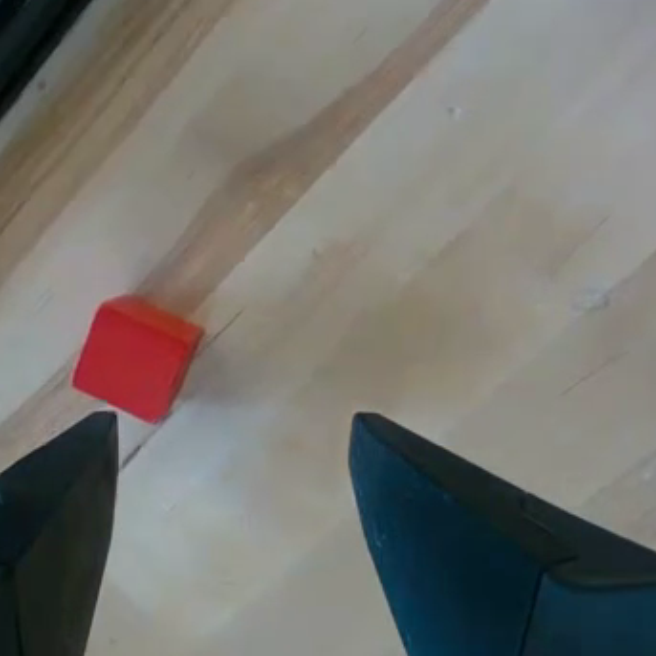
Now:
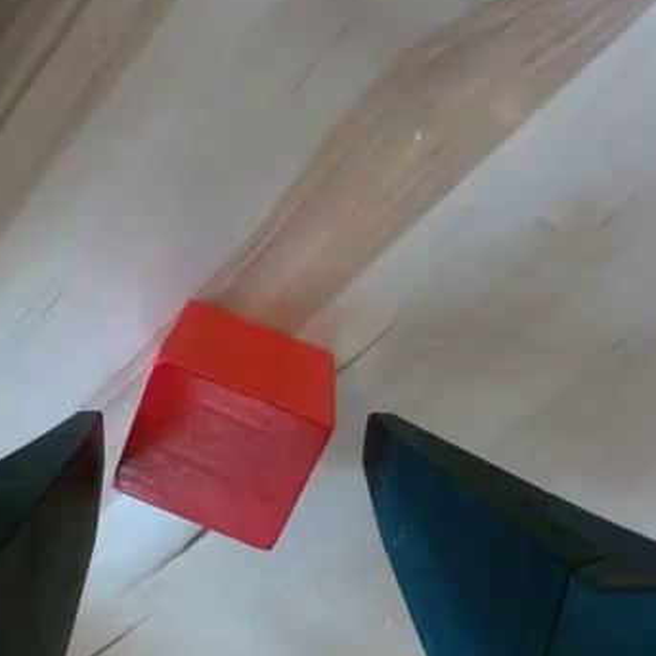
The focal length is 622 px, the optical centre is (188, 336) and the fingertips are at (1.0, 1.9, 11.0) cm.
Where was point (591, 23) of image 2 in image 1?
[325, 153]
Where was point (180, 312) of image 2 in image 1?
[108, 302]
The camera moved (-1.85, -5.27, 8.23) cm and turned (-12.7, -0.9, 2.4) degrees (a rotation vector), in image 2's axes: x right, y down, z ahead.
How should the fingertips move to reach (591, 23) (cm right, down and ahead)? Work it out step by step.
Same point in image 1: (325, 153)
Lens distortion: small
Without the rotation = (325, 153) rotated by (12.7, 0.9, -2.4) degrees = (338, -18)
Parallax in x = 338 - 591 = -253 px
Pixels from centre = 338 - 188 = 150 px
Depth = (focal length × move right - pixels from centre × move ahead) / parallax = (622 × (-1.85) - 150 × 8.23) / (-253) = (-1150.7 - 1234.5) / (-253) = -2385.2 / (-253) = 9.4 cm
Right of the camera = (x - centre x) × depth / focal length = (591 - 188) × 9.4 / 622 = 6.1 cm
Down from the camera = (y - centre y) × depth / focal length = (23 - 336) × 9.4 / 622 = -4.7 cm
Offset = (right, down, depth) - fingertips = (6.1, -4.7, 9.4) - (1.0, 1.9, 11.0) = (5.1, -6.6, -1.6) cm
Between the fingers? no
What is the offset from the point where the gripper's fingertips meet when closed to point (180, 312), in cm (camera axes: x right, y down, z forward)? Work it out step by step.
Same point in image 1: (108, 302)
Lens distortion: small
Without the rotation = (108, 302) rotated by (12.7, 0.9, -2.4) degrees = (111, 163)
Parallax in y = 163 - 312 = -149 px
Pixels from centre = 163 - 336 = -173 px
Depth = (focal length × move down - pixels from centre × move ahead) / parallax = (622 × (-5.27) - (-173) × 8.23) / (-149) = (-3277.94 - (-1423.79)) / (-149) = -1854.15 / (-149) = 12.4 cm
Right of the camera = (x - centre x) × depth / focal length = (180 - 188) × 12.4 / 622 = -0.2 cm
Down from the camera = (y - centre y) × depth / focal length = (312 - 336) × 12.4 / 622 = -0.5 cm
Offset = (right, down, depth) - fingertips = (-0.2, -0.5, 12.4) - (1.0, 1.9, 11.0) = (-1.2, -2.4, 1.4) cm
Between the fingers? no
